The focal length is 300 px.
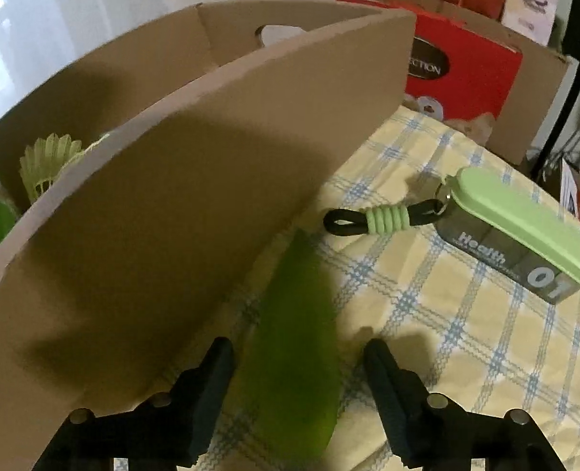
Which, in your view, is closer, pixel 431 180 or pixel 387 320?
pixel 387 320

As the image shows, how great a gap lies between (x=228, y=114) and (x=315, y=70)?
45 mm

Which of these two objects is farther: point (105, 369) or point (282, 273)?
point (282, 273)

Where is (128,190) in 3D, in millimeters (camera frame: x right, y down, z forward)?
(-38, -11, 61)

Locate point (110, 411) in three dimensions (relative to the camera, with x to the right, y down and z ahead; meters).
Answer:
(-0.075, 0.069, 0.087)

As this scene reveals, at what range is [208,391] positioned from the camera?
0.080 metres

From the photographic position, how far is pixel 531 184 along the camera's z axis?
17.6 cm

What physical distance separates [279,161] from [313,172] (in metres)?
0.037

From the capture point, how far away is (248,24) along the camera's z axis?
0.226m

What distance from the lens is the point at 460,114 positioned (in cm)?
40.3

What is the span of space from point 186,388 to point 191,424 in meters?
0.016

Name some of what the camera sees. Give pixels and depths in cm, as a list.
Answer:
- green-lidded case (521, 237): 10.9 cm
- yellow checked cloth (473, 347): 11.2 cm
- cardboard box (191, 218): 8.7 cm

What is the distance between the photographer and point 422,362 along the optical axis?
0.363ft

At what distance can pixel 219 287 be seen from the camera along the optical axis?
0.404 ft

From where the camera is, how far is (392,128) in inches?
8.05

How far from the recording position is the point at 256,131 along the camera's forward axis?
0.092m

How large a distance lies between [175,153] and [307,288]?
87 millimetres

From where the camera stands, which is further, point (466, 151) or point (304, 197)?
point (466, 151)
